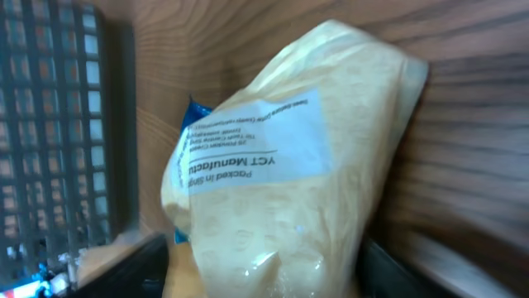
In image space from the wrist cam, does the gripper go up or down toward the packet at (274,175)? Use a full sentence. Answer: To point right at the packet at (274,175), the image-frame shift for the gripper is up.
To get my fingers lined up with the packet at (274,175), which way and how far do I move sideways? Use a full sentence. Answer: The left/right gap between the gripper fingers and the packet at (274,175) measures 0.4cm to the right.
what depth is the packet at (274,175) at
Use a full sentence. Answer: The packet at (274,175) sits 8.5cm from the camera.
